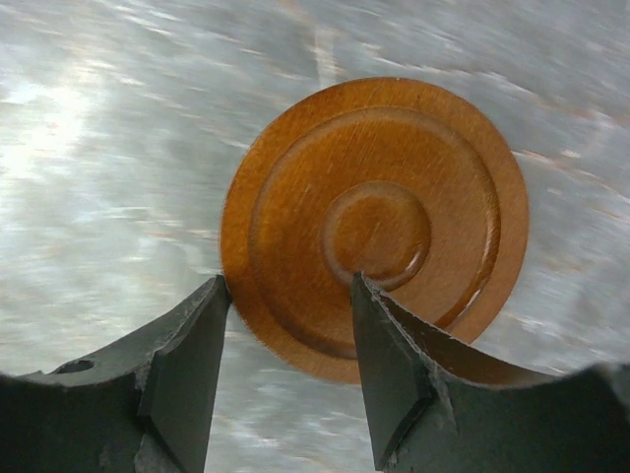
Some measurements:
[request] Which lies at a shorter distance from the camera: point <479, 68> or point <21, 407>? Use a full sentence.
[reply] Of point <479, 68> and point <21, 407>, the camera is closer to point <21, 407>.
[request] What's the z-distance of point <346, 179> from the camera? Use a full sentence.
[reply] The depth of point <346, 179> is 5.7 inches.
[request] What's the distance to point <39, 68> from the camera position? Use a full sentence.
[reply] The distance between the lens and point <39, 68> is 5.1 inches.
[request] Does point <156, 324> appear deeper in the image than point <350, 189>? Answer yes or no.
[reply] No.
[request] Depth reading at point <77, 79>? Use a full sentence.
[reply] The scene depth at point <77, 79> is 5.2 inches.
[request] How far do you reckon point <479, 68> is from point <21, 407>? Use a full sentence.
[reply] Point <479, 68> and point <21, 407> sit about 6.2 inches from each other.
